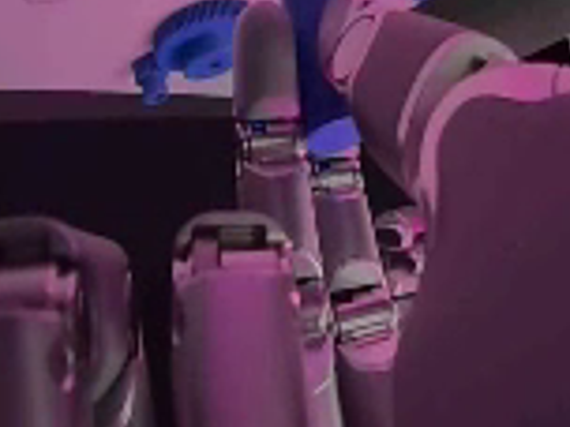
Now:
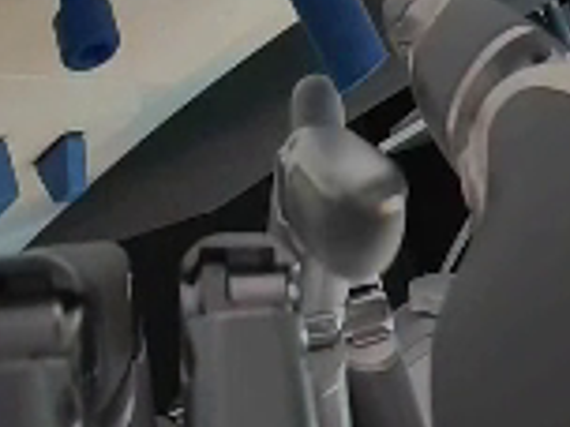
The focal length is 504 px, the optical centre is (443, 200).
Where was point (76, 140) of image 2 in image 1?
out of view
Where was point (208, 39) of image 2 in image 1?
out of view
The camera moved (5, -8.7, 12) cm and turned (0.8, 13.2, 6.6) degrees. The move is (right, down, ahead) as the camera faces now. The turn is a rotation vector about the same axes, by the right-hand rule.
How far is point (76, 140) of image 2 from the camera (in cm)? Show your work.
Same point in image 1: out of view, so can't triangulate
Estimated depth ≈ 15.8 cm
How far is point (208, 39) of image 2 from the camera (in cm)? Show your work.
Same point in image 1: out of view, so can't triangulate
Estimated depth ≈ 17.3 cm
